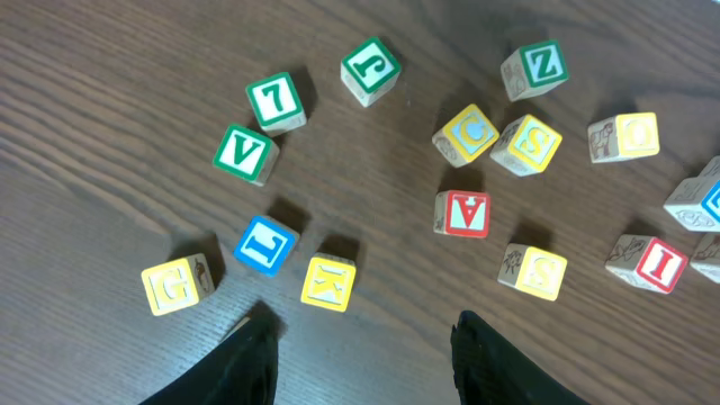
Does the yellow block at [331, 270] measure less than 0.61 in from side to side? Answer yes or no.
no

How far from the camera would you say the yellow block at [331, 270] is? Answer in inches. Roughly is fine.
9 in

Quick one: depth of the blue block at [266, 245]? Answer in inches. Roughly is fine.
9 in

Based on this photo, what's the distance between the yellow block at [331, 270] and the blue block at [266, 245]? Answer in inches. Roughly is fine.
2 in

